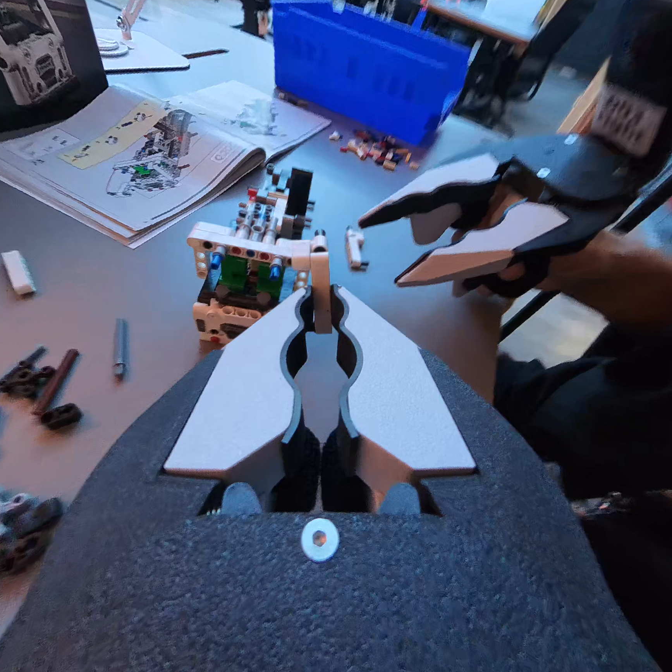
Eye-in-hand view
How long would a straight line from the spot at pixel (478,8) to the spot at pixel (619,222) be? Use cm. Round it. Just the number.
344
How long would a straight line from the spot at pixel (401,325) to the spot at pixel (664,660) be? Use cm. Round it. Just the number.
22
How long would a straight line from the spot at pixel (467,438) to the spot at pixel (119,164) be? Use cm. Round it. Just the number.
37
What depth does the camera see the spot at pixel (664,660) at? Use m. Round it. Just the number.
0.17
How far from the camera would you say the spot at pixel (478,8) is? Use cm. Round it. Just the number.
264
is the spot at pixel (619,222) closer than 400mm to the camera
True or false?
False
